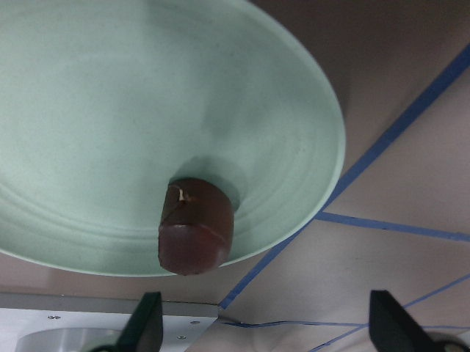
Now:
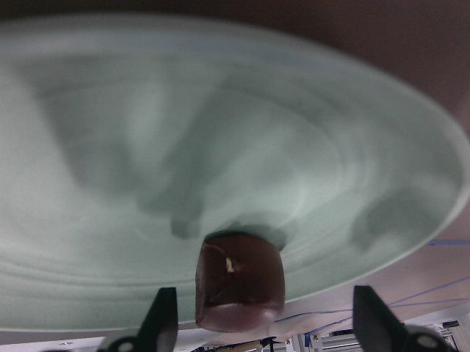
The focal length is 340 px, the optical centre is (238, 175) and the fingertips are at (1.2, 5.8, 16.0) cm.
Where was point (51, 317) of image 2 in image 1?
[40, 250]
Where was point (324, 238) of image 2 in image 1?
[270, 197]
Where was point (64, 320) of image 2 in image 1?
[50, 257]
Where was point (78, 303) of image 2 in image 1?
[64, 244]
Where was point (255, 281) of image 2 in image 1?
[202, 209]
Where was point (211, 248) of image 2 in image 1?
[171, 187]
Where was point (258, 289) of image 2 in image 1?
[204, 217]
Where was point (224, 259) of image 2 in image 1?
[178, 190]
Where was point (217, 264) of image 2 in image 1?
[174, 197]
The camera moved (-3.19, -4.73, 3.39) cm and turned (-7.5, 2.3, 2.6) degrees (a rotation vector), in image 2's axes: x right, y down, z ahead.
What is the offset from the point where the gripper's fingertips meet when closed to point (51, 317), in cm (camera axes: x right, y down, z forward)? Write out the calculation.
Match in image 1: (40, 250)
Lens distortion: small
Corrected for the turn = (40, 250) rotated by (7.5, -2.3, -2.6) degrees = (29, 215)
Shift in y = 215 − 317 = -102 px
Pixels from centre = 215 − 175 = 40 px
Depth = (focal length × move down − pixels from centre × move ahead) / shift = (340 × (-4.73) − 40 × 3.39) / (-102) = (-1608.2 − 135.6) / (-102) = -1743.8 / (-102) = 17.1 cm
Right of the camera = (x − centre x) × depth / focal length = (51 − 238) × 17.1 / 340 = -9.4 cm
Down from the camera = (y − centre y) × depth / focal length = (317 − 175) × 17.1 / 340 = 7.1 cm
Offset = (right, down, depth) − fingertips = (-9.4, 7.1, 17.1) − (1.2, 5.8, 16.0) = (-10.6, 1.3, 1.1) cm
Is that point where the fingertips would close? no
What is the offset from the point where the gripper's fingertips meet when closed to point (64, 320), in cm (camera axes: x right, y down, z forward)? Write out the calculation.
Match in image 1: (50, 257)
Lens distortion: small
Corrected for the turn = (50, 257) rotated by (7.5, -2.3, -2.6) degrees = (40, 221)
Shift in y = 221 − 320 = -99 px
Pixels from centre = 221 − 175 = 46 px
Depth = (focal length × move down − pixels from centre × move ahead) / shift = (340 × (-4.73) − 46 × 3.39) / (-99) = (-1608.2 − 155.94) / (-99) = -1764.14 / (-99) = 17.8 cm
Right of the camera = (x − centre x) × depth / focal length = (64 − 238) × 17.8 / 340 = -9.1 cm
Down from the camera = (y − centre y) × depth / focal length = (320 − 175) × 17.8 / 340 = 7.6 cm
Offset = (right, down, depth) − fingertips = (-9.1, 7.6, 17.8) − (1.2, 5.8, 16.0) = (-10.3, 1.8, 1.8) cm
Is that point where the fingertips would close? no
